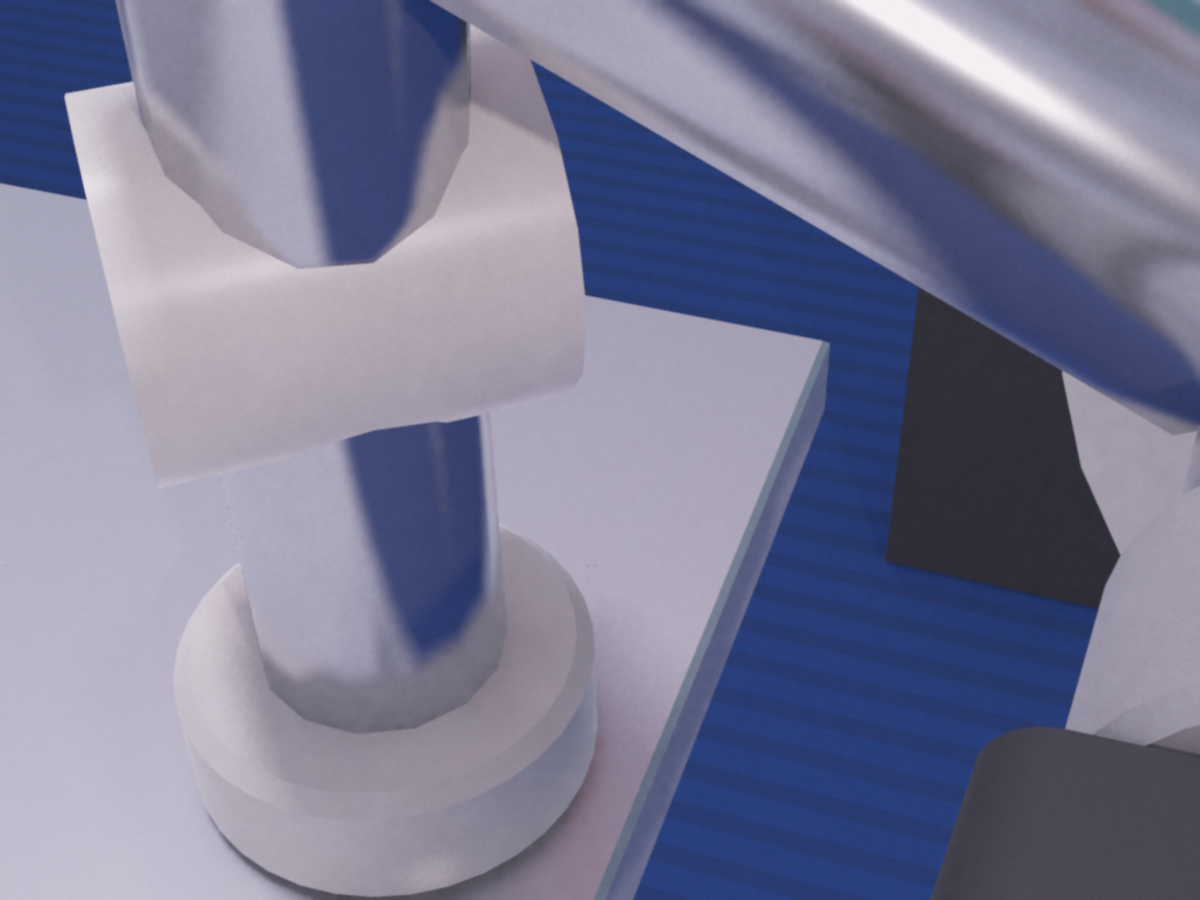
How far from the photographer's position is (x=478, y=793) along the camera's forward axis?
1.224 feet

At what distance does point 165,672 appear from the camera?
44.2 centimetres

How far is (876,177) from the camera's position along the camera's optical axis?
0.795 ft

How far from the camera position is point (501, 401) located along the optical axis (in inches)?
13.05

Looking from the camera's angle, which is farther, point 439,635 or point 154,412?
point 439,635

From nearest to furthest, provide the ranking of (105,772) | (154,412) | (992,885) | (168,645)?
(992,885), (154,412), (105,772), (168,645)

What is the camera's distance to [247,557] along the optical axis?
1.185 ft

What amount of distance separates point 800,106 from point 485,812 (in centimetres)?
19.4

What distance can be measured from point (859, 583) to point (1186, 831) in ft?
4.28

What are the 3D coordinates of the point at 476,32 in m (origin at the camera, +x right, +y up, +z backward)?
(-0.022, 0.075, -0.319)

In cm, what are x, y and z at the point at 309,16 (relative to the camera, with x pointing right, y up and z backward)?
(-4.2, 6.2, -25.5)

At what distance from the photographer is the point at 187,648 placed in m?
0.40

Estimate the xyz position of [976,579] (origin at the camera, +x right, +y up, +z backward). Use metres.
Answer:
(0.310, -0.107, -1.460)

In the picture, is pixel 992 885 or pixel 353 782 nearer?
pixel 992 885

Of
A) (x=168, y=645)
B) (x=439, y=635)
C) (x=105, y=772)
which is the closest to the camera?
(x=439, y=635)

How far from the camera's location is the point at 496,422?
512 mm

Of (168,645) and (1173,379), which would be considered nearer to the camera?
(1173,379)

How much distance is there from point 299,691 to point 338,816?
2.8cm

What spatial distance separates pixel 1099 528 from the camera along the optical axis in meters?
1.38

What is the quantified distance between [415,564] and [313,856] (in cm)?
7.4

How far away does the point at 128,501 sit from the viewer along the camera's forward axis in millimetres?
490

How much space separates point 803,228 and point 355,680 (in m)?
1.54
